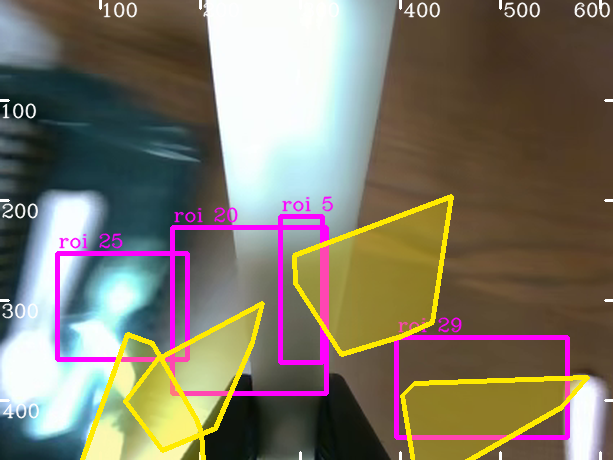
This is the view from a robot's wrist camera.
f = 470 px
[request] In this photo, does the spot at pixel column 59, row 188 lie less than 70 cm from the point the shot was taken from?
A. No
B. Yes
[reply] B
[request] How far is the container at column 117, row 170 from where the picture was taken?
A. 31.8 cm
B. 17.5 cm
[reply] A
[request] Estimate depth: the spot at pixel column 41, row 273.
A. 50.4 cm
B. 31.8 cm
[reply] B
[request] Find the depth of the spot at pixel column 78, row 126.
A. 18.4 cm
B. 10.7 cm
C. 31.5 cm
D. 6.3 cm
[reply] C
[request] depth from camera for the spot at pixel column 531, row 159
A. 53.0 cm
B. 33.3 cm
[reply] B
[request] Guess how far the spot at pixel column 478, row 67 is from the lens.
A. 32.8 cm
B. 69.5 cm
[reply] A
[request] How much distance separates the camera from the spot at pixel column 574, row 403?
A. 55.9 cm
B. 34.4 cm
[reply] B
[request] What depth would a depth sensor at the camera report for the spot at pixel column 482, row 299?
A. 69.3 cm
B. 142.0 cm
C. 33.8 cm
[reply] C
